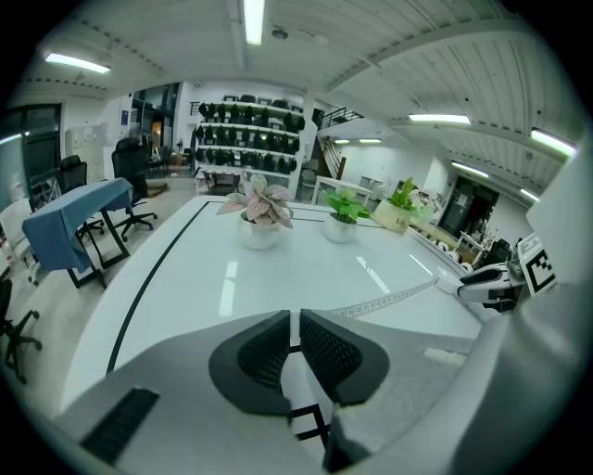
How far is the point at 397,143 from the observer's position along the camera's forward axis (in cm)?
350.2

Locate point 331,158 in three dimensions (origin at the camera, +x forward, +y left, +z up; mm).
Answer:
(5429, -1564, 3504)

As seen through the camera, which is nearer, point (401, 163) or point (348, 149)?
point (401, 163)

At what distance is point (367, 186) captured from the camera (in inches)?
185.58

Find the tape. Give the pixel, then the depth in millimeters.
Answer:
(390,300), 155 millimeters

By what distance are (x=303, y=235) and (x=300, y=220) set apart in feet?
0.227

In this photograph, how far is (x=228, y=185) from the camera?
7.946 ft

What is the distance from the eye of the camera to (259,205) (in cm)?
15.0

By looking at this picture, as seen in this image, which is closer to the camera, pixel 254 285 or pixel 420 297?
pixel 254 285

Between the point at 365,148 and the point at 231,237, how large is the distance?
6266 mm

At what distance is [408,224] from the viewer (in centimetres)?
39.0

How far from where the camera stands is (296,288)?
0.149m

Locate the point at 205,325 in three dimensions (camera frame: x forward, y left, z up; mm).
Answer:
(94, 75, -71)

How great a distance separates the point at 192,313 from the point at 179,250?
0.099m

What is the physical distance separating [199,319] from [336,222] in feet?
0.742

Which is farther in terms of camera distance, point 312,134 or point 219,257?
point 312,134

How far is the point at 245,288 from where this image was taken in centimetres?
13.6

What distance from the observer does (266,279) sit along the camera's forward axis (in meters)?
0.153
